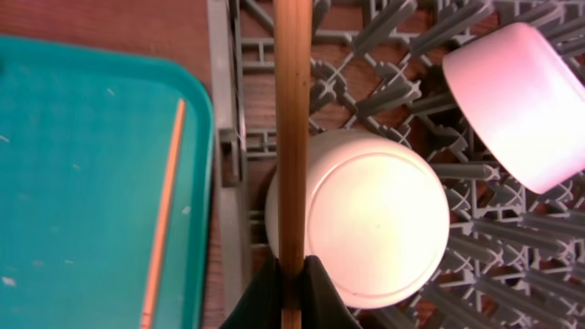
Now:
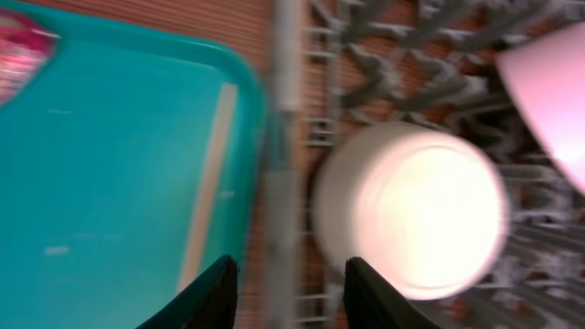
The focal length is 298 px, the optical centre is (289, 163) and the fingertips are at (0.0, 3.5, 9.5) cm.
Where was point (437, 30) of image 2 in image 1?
[382, 34]
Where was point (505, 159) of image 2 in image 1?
[461, 158]
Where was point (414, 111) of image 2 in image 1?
[370, 116]
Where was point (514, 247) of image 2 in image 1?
[467, 245]
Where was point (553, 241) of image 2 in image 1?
[507, 236]
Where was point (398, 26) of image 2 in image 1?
[350, 33]
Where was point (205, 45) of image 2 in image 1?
[151, 64]
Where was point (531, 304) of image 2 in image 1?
[495, 298]
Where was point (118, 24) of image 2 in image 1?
[61, 47]
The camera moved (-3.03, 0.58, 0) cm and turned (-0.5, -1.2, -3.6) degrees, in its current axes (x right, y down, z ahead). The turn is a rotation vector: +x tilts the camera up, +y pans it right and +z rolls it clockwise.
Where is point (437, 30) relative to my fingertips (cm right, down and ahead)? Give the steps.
Match in image 1: (382, 34)
Lens distortion: small
Corrected for the turn = (382, 34) rotated by (0.5, 1.2, 3.6) degrees = (397, 36)
Disparity in x = 397 − 437 = -40 px
Pixels from centre = 397 − 289 = 108 px
Depth = (focal length × move right − pixels from centre × move ahead) ÷ disparity = (298 × (-3.03) − 108 × 0) ÷ (-40) = (-902.94 − 0) ÷ (-40) = -902.94 ÷ (-40) = 22.6 cm
Right of the camera = (x − centre x) × depth ÷ focal length = (437 − 289) × 22.6 ÷ 298 = 11.2 cm
Down from the camera = (y − centre y) × depth ÷ focal length = (30 − 163) × 22.6 ÷ 298 = -10.1 cm
From the fingertips = (right, down, depth) − fingertips = (11.2, -10.1, 22.6) − (0.0, 3.5, 9.5) = (11.2, -13.6, 13.1) cm
Would closing now pinch that exact spot? no
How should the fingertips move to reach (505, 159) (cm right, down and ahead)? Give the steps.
Match in image 1: (461, 158)
Lens distortion: small
Corrected for the turn = (461, 158) rotated by (0.5, 1.2, 3.6) degrees = (469, 166)
Disparity in x = 469 − 505 = -36 px
Pixels from centre = 469 − 289 = 180 px
Depth = (focal length × move right − pixels from centre × move ahead) ÷ disparity = (298 × (-3.03) − 180 × 0) ÷ (-36) = (-902.94 − 0) ÷ (-36) = -902.94 ÷ (-36) = 25.1 cm
Right of the camera ≈ 18.4 cm
Down from the camera ≈ -0.3 cm
From the fingertips = (right, down, depth) − fingertips = (18.4, -0.3, 25.1) − (0.0, 3.5, 9.5) = (18.4, -3.8, 15.6) cm
Would closing now pinch that exact spot? no
